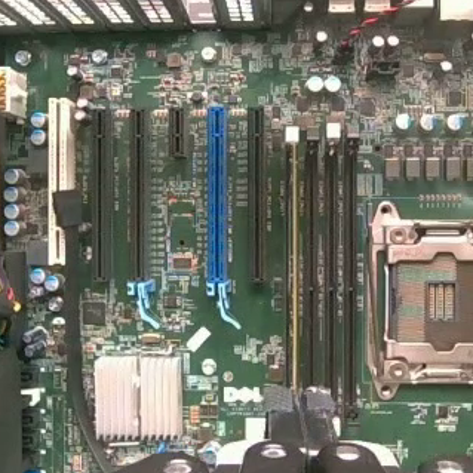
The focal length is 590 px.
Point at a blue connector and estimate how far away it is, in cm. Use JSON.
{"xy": [218, 282], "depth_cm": 30.0}
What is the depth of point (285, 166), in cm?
30.8
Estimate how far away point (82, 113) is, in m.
0.301
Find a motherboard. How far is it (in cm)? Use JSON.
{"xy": [307, 197], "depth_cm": 30.6}
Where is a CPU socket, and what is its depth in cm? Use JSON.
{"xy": [442, 300], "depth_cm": 30.3}
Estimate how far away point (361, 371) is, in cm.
30.5
